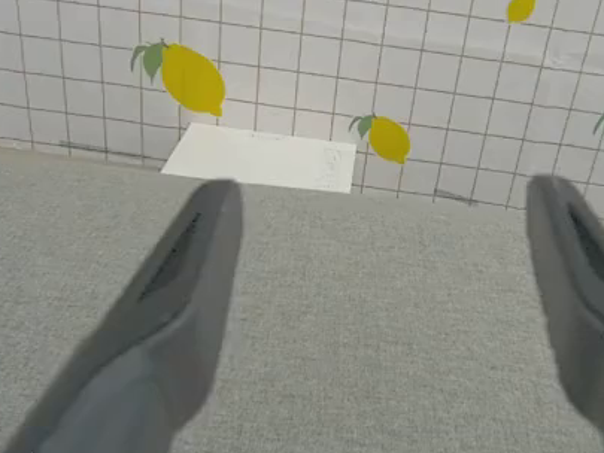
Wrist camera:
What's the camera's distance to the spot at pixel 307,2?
0.834 m
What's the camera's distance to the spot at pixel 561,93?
0.858 m
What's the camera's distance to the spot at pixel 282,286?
0.341 m
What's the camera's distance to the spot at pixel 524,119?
0.884 m
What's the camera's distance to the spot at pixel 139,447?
0.078 m
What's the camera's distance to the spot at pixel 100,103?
0.942 m
